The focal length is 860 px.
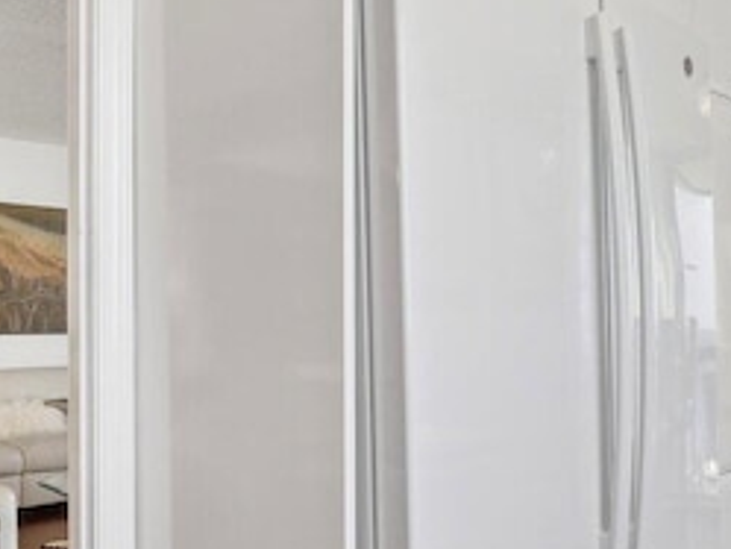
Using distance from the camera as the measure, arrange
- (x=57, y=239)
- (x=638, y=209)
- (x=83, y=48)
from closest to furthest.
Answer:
(x=638, y=209) < (x=83, y=48) < (x=57, y=239)

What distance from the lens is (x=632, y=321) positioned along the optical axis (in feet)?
4.32

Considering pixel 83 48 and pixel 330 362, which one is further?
pixel 83 48

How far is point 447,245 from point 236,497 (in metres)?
0.52

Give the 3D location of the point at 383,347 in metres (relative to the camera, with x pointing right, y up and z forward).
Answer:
(0.03, -0.10, 1.13)

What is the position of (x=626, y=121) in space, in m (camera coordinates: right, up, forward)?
(0.42, 0.25, 1.36)

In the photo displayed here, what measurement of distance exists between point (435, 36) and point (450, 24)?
1.4 inches

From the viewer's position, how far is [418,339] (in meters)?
1.10

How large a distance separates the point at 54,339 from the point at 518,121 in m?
6.23

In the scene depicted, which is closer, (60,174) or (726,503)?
(726,503)

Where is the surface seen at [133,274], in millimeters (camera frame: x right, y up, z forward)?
(-377, -9, 1615)

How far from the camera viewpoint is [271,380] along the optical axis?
1280mm

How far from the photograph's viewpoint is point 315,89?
4.03 feet

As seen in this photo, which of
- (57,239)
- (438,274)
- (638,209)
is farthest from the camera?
(57,239)

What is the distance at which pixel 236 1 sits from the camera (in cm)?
142

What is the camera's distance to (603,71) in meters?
1.35

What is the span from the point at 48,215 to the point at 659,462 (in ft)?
20.4

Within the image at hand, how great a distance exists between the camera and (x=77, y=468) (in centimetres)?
159

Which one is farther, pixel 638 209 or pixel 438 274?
pixel 638 209

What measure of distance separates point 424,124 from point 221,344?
50 cm

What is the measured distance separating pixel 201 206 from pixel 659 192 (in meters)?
0.75

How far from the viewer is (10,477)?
566 cm

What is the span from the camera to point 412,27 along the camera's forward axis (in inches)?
45.3
